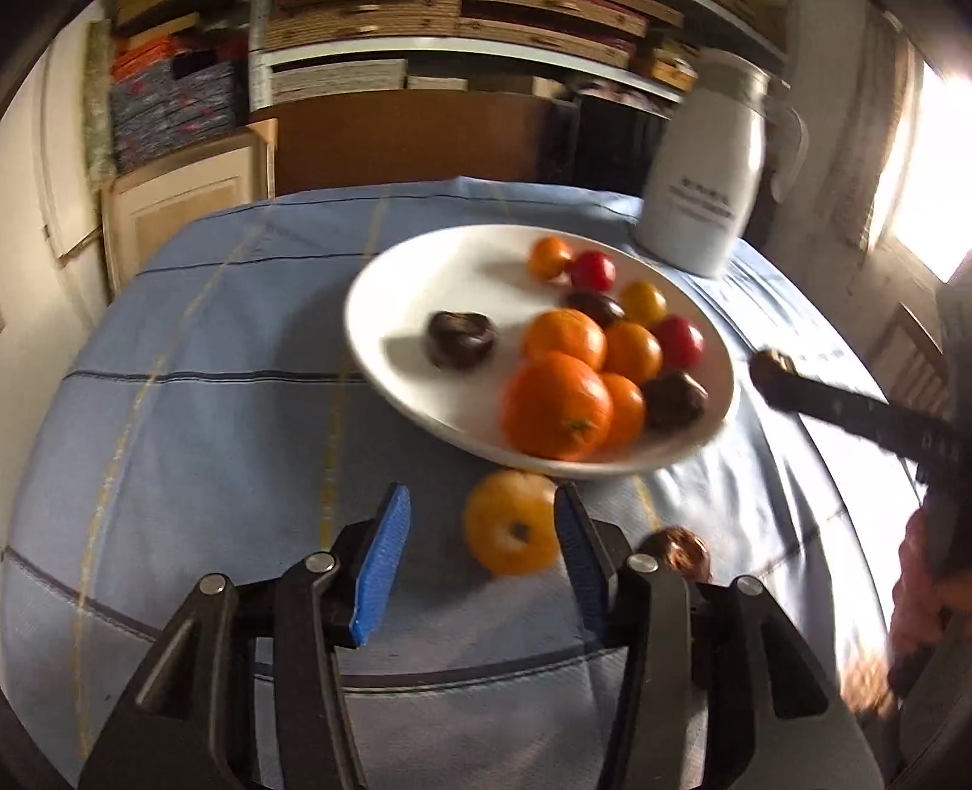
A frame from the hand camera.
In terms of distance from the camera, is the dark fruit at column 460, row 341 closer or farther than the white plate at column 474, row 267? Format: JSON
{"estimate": "closer"}
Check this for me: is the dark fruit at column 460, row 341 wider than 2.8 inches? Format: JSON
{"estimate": false}
